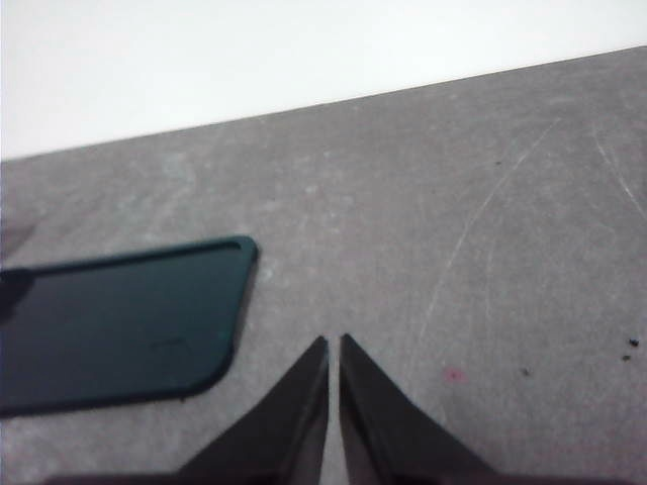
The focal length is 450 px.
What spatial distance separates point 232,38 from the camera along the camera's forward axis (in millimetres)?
641

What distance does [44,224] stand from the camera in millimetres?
512

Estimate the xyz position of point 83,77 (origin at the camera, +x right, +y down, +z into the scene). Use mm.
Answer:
(-364, -241, 673)

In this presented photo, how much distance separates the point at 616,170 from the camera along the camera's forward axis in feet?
1.289

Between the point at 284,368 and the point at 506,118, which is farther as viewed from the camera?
the point at 506,118

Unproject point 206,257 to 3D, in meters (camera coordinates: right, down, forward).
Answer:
(-0.107, 0.014, 0.391)

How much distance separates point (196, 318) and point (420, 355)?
0.160 metres

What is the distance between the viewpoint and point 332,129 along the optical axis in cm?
59.9

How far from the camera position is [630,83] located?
1.790 feet

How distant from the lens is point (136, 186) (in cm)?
55.9

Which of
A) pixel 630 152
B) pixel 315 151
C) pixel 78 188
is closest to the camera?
pixel 630 152

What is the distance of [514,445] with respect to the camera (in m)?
0.214

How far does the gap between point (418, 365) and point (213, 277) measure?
182mm

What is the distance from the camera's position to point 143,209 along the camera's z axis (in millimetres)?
500

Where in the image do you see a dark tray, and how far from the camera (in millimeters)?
(112,323), 339 millimeters

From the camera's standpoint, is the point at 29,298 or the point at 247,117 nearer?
the point at 29,298

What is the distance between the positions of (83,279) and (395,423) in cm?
39.2

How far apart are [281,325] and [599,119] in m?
0.403
